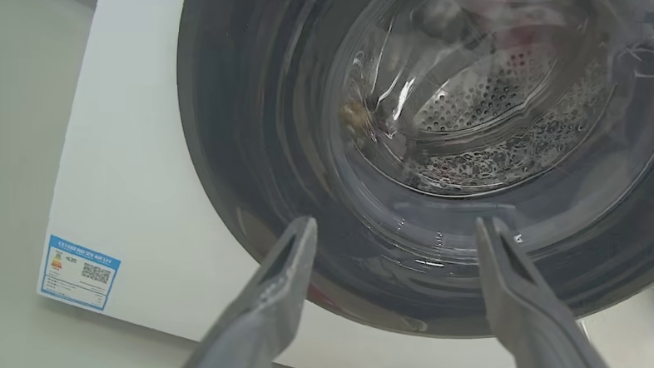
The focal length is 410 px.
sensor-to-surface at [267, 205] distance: 16 inches
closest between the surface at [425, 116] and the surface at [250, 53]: the surface at [250, 53]
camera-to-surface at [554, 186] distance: 16 inches
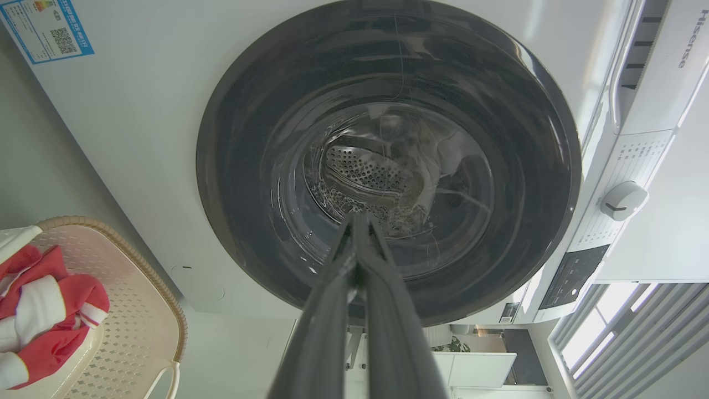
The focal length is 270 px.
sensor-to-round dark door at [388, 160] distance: 16 inches
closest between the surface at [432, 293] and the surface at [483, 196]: the surface at [483, 196]
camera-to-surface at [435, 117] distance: 13 inches
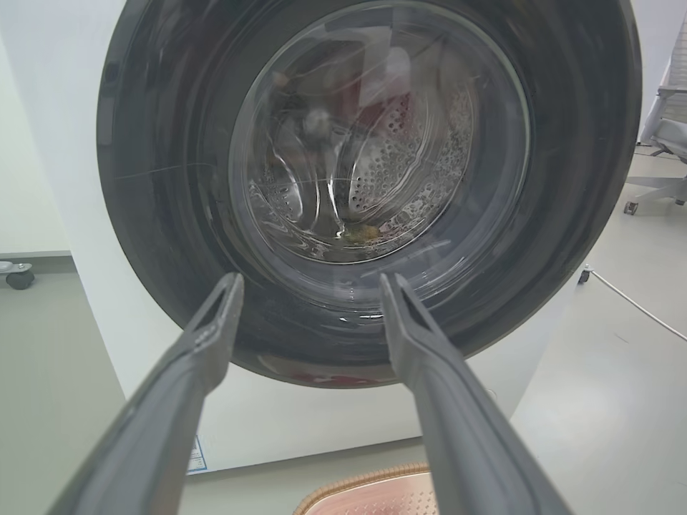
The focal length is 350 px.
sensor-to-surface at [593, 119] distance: 14 inches
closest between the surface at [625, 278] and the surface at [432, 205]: the surface at [432, 205]
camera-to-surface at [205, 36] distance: 10 inches
